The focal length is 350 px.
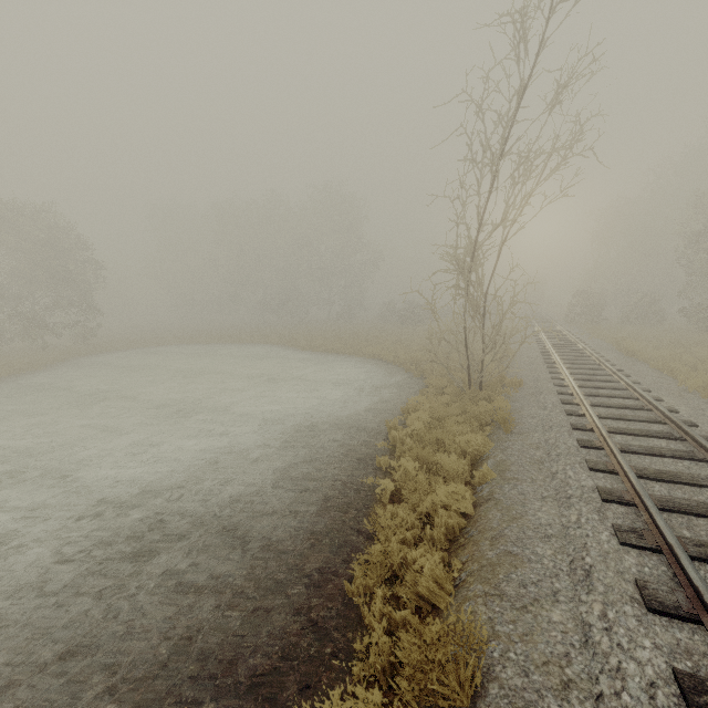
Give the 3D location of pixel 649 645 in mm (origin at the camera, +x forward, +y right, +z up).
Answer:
(3117, 2606, -2567)

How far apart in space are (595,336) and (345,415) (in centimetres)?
2104

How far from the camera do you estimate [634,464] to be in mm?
6289

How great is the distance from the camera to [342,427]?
34.8 feet

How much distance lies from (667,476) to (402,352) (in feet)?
49.8

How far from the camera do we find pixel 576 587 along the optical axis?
390 centimetres

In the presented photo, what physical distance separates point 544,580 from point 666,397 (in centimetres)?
897

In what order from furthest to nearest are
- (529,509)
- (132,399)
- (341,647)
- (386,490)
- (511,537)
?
1. (132,399)
2. (386,490)
3. (529,509)
4. (511,537)
5. (341,647)

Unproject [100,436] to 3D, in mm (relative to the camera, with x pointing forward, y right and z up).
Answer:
(10844, -7777, -2525)

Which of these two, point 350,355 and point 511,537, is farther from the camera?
point 350,355

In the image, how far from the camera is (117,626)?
14.3ft

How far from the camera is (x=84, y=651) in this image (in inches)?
160

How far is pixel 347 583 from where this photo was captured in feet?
15.0

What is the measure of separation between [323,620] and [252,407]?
9526mm

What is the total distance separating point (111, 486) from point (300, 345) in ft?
65.9

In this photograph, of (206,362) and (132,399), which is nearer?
(132,399)

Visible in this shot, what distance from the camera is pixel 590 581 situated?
391 cm

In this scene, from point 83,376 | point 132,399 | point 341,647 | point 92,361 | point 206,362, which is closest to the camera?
point 341,647

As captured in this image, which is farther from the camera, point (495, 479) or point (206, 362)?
point (206, 362)
